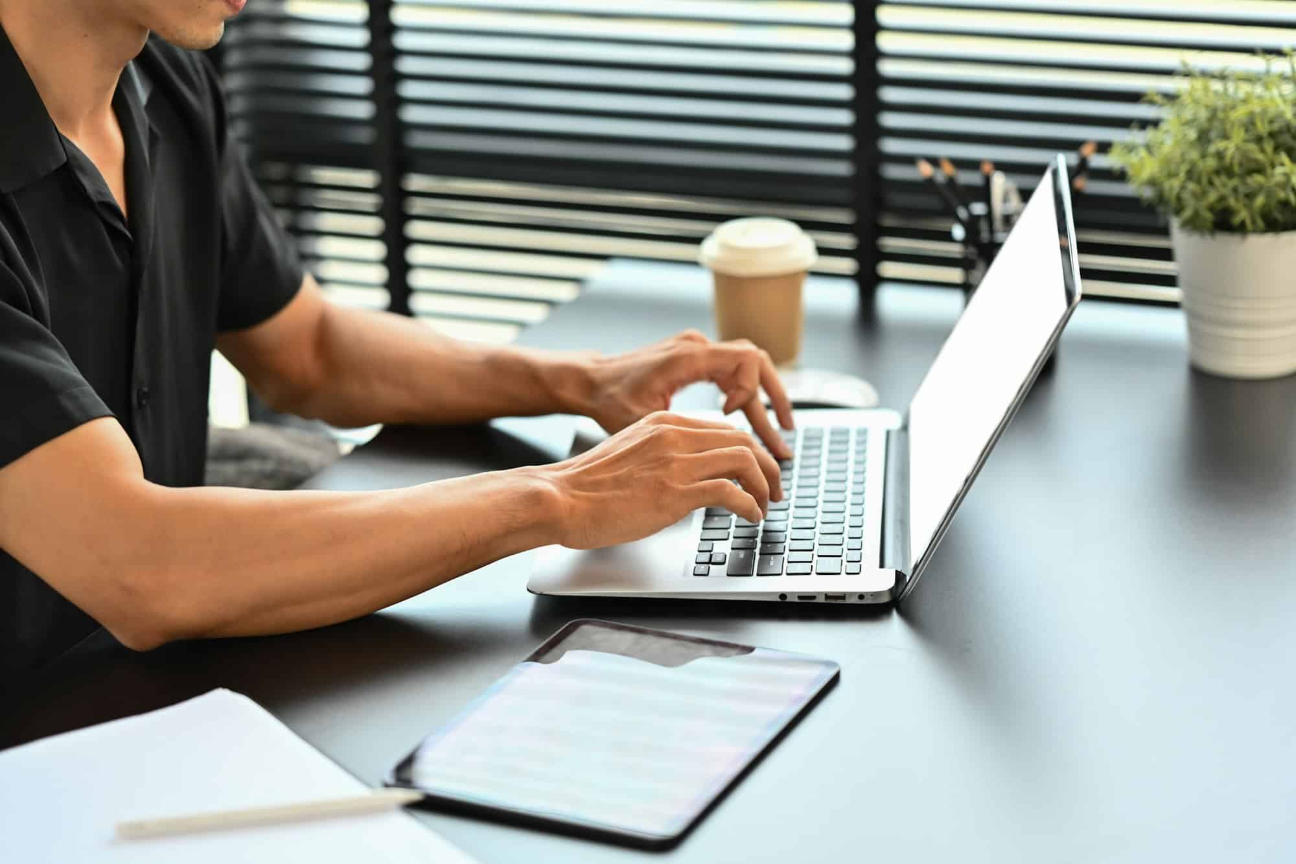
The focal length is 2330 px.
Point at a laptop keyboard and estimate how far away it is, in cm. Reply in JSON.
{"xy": [798, 515], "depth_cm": 148.5}
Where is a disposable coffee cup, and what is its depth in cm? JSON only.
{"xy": [759, 282], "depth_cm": 177.0}
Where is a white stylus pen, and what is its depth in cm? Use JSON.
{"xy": [267, 815], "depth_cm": 119.9}
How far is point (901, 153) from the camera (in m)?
2.095
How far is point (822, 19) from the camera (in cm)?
209.3
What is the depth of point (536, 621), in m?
1.398
